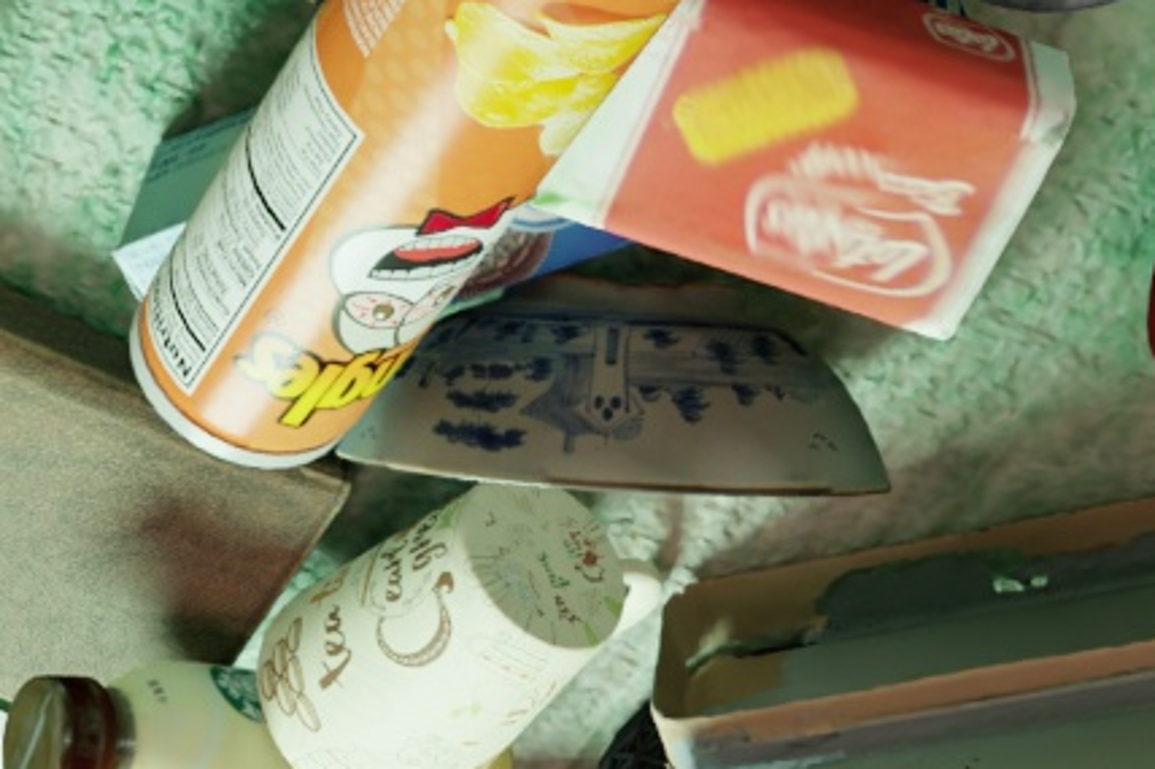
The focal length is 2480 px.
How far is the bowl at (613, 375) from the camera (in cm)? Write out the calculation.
Edge pixels: (340, 440), (889, 486)
Physical size ≈ 15.1 cm
Size in the image = sqrt((889 - 340)^2 + (486 - 440)^2) = 551 px
Depth = focal length * physical size / size in the image = 2480 * 15.1 / 551 = 68.0 cm
